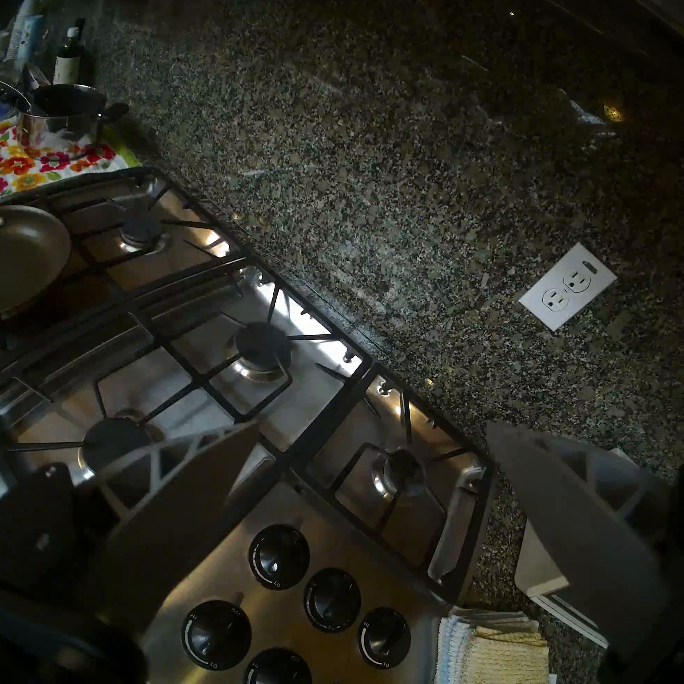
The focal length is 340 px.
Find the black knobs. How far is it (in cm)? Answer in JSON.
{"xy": [280, 555], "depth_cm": 34.2}
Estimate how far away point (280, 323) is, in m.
0.56
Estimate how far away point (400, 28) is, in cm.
38.0
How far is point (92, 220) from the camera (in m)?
0.48
